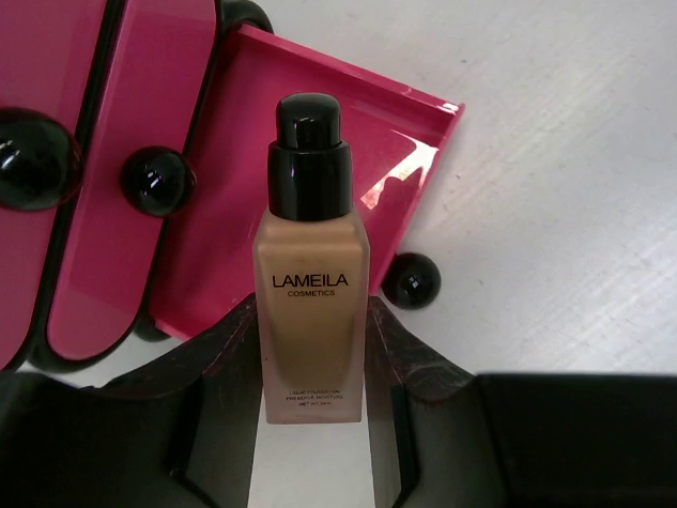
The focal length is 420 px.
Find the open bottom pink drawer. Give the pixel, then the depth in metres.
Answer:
[216, 200], 0.261 metres

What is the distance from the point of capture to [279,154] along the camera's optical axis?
0.106 m

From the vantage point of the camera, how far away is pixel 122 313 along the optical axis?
0.672 ft

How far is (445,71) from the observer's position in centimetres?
23.2

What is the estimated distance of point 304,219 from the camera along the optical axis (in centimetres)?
11.0

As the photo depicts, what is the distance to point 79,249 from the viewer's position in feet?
0.557

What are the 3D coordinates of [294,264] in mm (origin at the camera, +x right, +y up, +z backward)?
(-11, -3, -109)

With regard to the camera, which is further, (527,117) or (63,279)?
(527,117)

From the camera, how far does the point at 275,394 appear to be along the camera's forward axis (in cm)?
13.0

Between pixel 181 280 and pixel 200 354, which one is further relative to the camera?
pixel 181 280

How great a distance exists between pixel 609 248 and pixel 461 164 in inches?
3.38

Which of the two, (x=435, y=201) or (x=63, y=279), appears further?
(x=435, y=201)

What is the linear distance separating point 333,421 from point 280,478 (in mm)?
169

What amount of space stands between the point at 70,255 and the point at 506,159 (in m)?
0.213

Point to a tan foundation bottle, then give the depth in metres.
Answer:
[310, 254], 0.108 metres

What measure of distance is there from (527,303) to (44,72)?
0.234 metres

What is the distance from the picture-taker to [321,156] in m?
0.104

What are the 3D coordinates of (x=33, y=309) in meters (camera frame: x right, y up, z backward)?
(-0.120, -0.022, -0.161)

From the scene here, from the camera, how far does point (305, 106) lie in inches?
4.04
